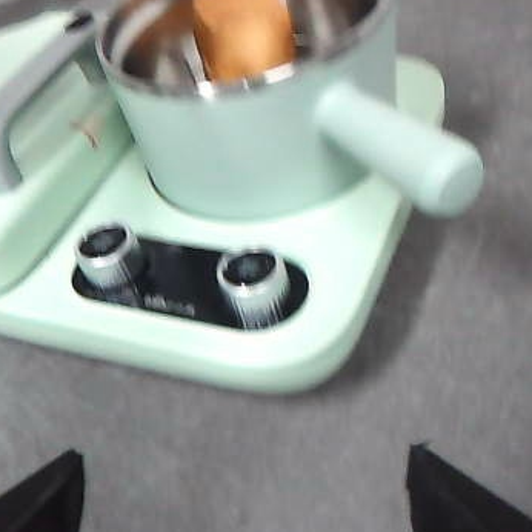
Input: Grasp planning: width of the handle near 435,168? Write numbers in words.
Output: one inch
